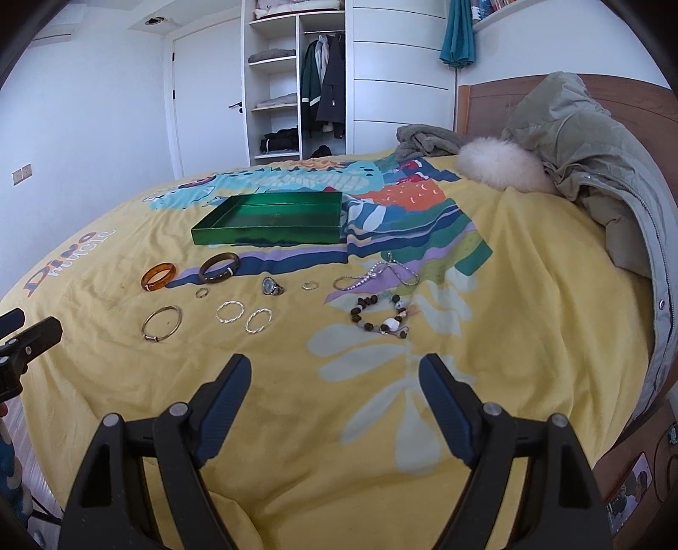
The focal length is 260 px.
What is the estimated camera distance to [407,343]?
0.876 feet

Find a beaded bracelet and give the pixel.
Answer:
(382,315)

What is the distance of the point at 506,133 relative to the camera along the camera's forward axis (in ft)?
1.400

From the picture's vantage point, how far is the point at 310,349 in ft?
0.874

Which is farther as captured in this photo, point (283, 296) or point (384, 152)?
point (384, 152)

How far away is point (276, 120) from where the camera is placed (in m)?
1.895

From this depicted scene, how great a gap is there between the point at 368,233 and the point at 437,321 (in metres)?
0.242

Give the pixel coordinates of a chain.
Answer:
(375, 275)

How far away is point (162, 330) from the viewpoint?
296 mm

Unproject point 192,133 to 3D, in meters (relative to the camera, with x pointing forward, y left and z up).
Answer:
(2.005, 1.446, 1.532)

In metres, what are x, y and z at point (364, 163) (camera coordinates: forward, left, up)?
(1.059, -0.127, 0.536)

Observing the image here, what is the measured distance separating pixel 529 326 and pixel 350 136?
5.547 ft

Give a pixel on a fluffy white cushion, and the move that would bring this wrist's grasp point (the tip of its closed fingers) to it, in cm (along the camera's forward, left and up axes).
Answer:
(500,166), offset (29.4, -34.5, 28.5)

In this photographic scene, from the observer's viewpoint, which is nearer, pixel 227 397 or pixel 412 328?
pixel 227 397

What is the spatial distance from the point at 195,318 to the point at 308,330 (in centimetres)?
16.3

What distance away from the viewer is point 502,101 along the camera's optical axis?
0.726 m

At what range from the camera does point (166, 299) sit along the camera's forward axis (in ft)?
1.148

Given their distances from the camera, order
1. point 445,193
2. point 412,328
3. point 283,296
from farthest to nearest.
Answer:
point 445,193 → point 283,296 → point 412,328

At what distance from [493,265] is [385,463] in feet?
0.834

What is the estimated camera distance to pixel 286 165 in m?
1.133

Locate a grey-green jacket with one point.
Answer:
[593,161]
